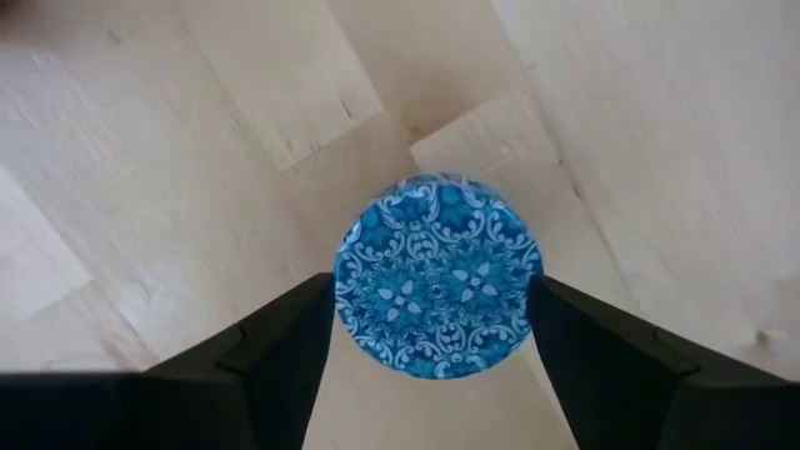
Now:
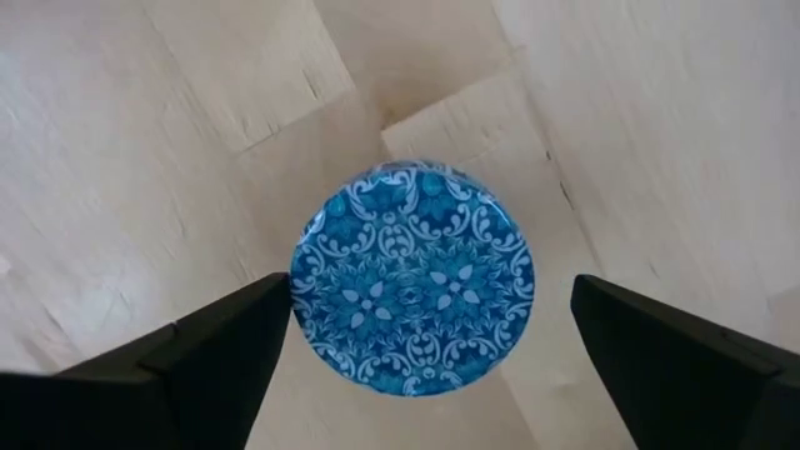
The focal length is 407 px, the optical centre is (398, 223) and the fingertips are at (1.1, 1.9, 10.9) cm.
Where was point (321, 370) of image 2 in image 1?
[364, 360]
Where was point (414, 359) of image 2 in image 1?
[443, 346]
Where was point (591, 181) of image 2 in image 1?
[601, 181]
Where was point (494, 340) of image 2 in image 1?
[512, 327]
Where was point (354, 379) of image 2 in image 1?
[392, 366]
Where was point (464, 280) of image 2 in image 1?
[483, 276]
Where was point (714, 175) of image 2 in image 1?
[714, 171]
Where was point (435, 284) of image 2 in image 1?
[458, 280]
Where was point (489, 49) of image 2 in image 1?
[503, 68]
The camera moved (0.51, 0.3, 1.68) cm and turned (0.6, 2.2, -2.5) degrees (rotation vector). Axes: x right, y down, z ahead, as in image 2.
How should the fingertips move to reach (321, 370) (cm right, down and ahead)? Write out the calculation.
Match in image 1: (364, 360)
Lens distortion: small
Corrected for the turn = (364, 360) rotated by (-0.6, -2.2, 2.5) degrees = (342, 363)
Shift in x = 342 - 321 = 21 px
Pixels from centre = 342 - 398 = -56 px
Depth = (focal length * move right - pixels from centre * move ahead) / shift = (407 * 0.51 - (-56) * 1.68) / 21 = (207.57 - (-94.08)) / 21 = 301.65 / 21 = 14.4 cm
Right of the camera = (x - centre x) * depth / focal length = (321 - 398) * 14.4 / 407 = -2.7 cm
Down from the camera = (y - centre y) * depth / focal length = (370 - 223) * 14.4 / 407 = 5.2 cm
From the fingertips = (right, down, depth) - fingertips = (-2.7, 5.2, 14.4) - (1.1, 1.9, 10.9) = (-3.8, 3.3, 3.5) cm
Between the fingers? no
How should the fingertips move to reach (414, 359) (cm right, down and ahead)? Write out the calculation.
Match in image 1: (443, 346)
Lens distortion: small
Corrected for the turn = (443, 346) rotated by (-0.6, -2.2, 2.5) degrees = (422, 352)
Shift in x = 422 - 414 = 8 px, too small to triangulate
Depth ~ 10.7 cm
Right of the camera = (x - centre x) * depth / focal length = (414 - 398) * 10.7 / 407 = 0.4 cm
Down from the camera = (y - centre y) * depth / focal length = (359 - 223) * 10.7 / 407 = 3.6 cm
From the fingertips = (right, down, depth) - fingertips = (0.4, 3.6, 10.7) - (1.1, 1.9, 10.9) = (-0.7, 1.7, -0.2) cm
Between the fingers? maybe
